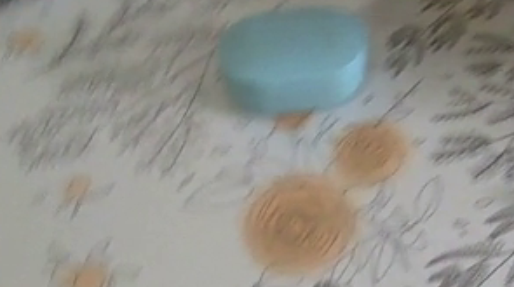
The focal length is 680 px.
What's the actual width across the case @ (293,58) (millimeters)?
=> ~42 mm
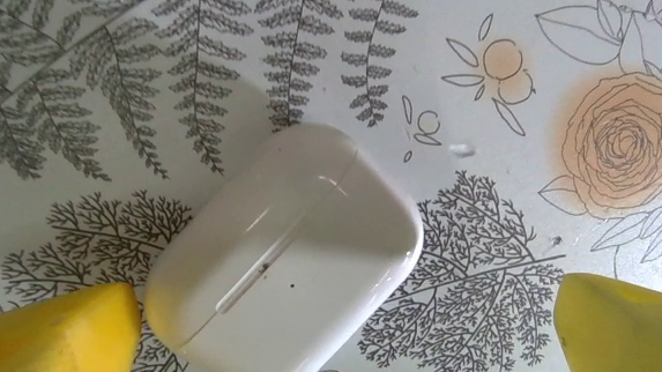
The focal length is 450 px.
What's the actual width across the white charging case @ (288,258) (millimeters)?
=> ~56 mm
